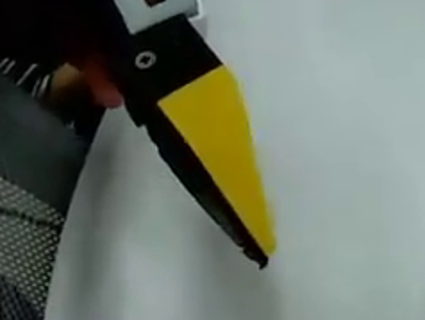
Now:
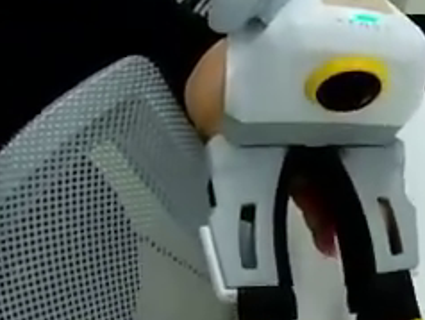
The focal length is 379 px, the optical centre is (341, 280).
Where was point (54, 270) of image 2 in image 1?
out of view
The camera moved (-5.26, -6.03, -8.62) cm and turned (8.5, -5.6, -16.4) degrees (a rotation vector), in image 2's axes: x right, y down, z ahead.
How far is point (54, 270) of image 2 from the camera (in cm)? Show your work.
Match in image 1: out of view, so can't triangulate
Depth ≈ 15.0 cm
